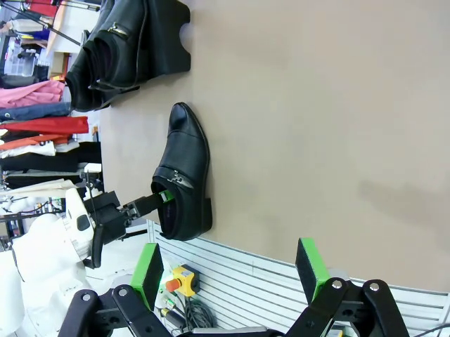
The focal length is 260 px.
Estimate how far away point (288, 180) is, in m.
0.386
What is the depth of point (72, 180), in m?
1.715
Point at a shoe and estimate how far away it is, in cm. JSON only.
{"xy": [181, 171], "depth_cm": 46.9}
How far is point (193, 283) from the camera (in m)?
0.772
